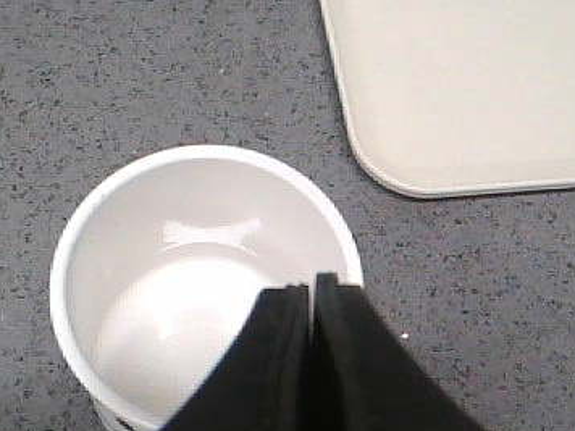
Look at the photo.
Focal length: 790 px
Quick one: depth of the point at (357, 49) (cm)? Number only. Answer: 40
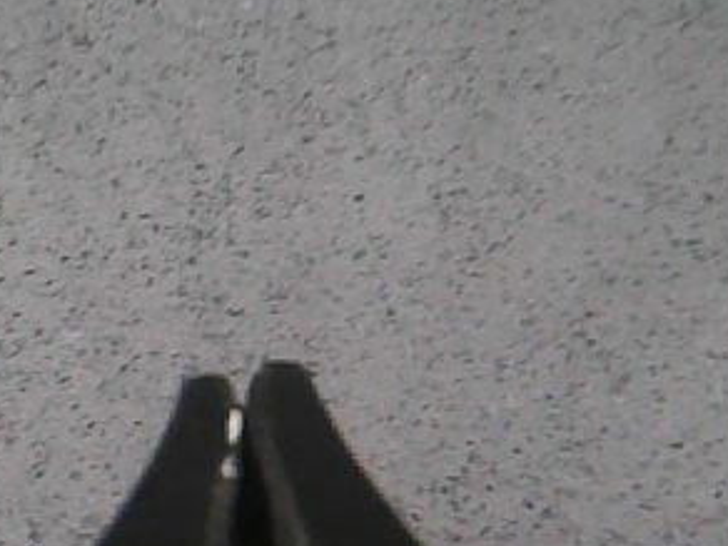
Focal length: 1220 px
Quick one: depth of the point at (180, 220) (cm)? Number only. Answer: 33
